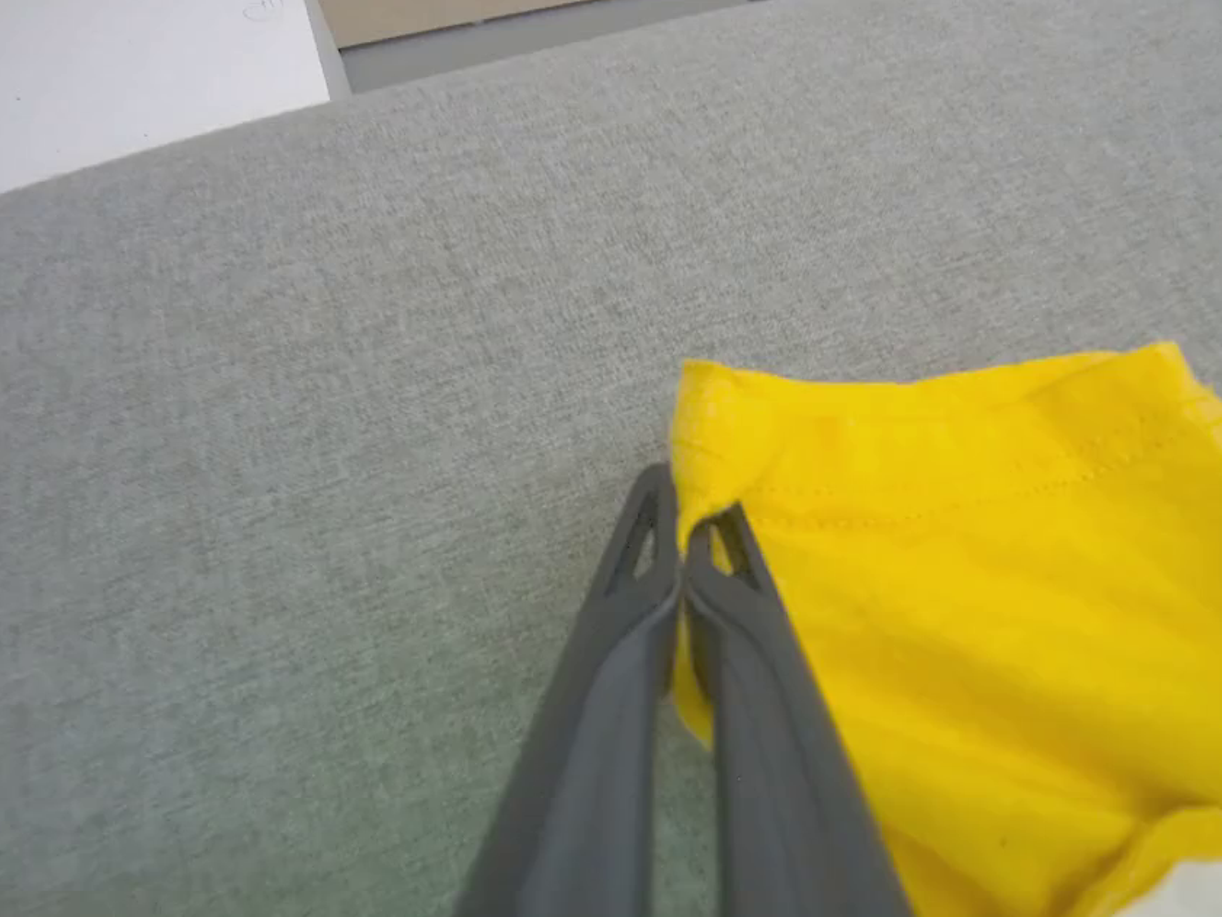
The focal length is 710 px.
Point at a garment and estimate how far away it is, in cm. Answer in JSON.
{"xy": [1148, 680], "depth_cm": 11.6}
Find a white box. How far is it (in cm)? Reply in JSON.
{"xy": [147, 37], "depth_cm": 43.7}
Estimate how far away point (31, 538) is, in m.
0.114
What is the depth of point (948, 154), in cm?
16.1
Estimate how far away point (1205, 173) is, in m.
0.165
